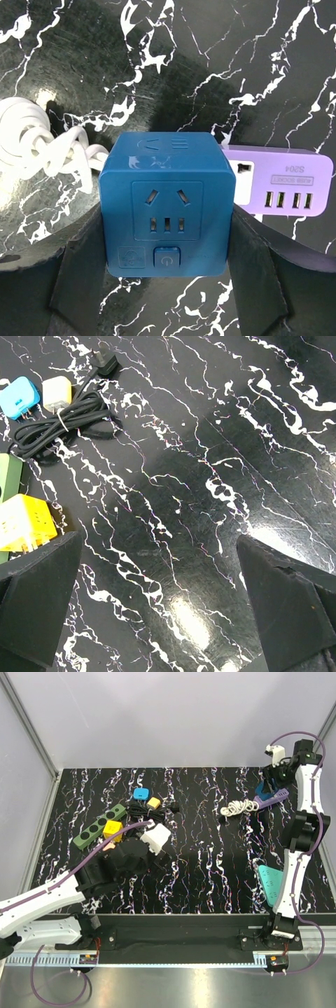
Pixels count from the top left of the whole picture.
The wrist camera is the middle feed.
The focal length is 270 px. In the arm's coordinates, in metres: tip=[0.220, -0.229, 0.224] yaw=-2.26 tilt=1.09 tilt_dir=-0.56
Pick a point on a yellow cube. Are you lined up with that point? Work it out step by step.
Yellow cube: pixel (21, 522)
Spot straight below the gripper: (200, 555)
Offset right in the image ≈ -0.230 m
Offset up in the image ≈ 0.041 m
Image right, in the arm's axes = (cos(yaw), sin(yaw)) = (cos(-2.26), sin(-2.26)) = (-0.636, -0.772)
Image up, in the arm's axes = (-sin(yaw), cos(yaw)) = (0.772, -0.636)
Move = offset right × image right + offset up × image up = -0.230 × (-0.636, -0.772) + 0.041 × (0.772, -0.636) = (0.178, 0.151) m
New position = tip + move = (0.220, -0.229) + (0.178, 0.151) = (0.398, -0.078) m
Length of the move = √(0.178² + 0.151²) = 0.233 m
Lined up (within 0.02 m)? 0.233 ≥ 0.02, so no
